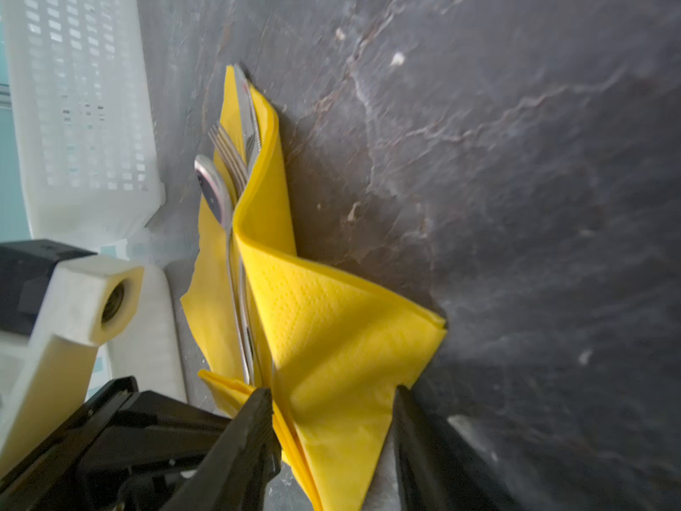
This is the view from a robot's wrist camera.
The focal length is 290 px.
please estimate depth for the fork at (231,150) About 16.3 centimetres
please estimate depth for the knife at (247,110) About 14.8 centimetres
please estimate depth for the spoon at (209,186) About 17.4 centimetres
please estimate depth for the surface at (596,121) About 5.6 centimetres
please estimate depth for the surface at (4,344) About 10.6 centimetres
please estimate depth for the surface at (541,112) About 6.2 centimetres
